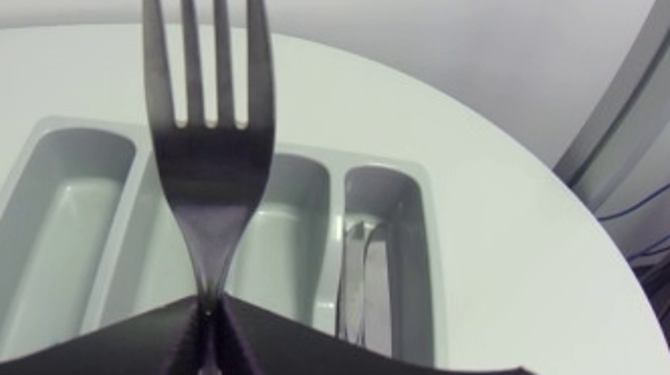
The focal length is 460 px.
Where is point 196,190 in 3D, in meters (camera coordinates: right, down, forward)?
(-0.030, 0.001, 0.096)

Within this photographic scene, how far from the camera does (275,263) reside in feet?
1.021

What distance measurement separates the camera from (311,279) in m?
0.293

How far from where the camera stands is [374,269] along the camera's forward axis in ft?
1.085

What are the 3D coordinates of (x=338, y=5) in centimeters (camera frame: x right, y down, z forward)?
(1.2, -21.7, 52.4)

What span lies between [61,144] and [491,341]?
34.9 centimetres

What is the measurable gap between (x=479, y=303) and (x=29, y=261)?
0.335 m

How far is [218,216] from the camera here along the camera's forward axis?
0.096 meters

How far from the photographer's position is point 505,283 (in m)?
0.357

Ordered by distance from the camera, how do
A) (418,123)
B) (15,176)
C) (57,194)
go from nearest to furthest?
(15,176) → (57,194) → (418,123)

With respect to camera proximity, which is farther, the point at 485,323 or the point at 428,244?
the point at 485,323

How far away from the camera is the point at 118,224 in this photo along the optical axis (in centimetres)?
24.5

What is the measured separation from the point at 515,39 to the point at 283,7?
32.7 cm

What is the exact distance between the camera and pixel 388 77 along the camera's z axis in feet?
1.615

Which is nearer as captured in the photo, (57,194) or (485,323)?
(57,194)

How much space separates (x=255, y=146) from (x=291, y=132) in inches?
12.17

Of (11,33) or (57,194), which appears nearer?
(57,194)

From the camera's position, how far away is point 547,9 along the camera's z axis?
1.817ft

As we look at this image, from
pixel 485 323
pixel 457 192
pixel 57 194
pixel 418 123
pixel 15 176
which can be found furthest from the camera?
pixel 418 123

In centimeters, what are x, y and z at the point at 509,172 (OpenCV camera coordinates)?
(17.9, -1.5, 44.3)

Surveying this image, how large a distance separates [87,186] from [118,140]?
2.34 inches

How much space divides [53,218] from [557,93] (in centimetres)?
71.5

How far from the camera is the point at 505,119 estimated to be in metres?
0.715
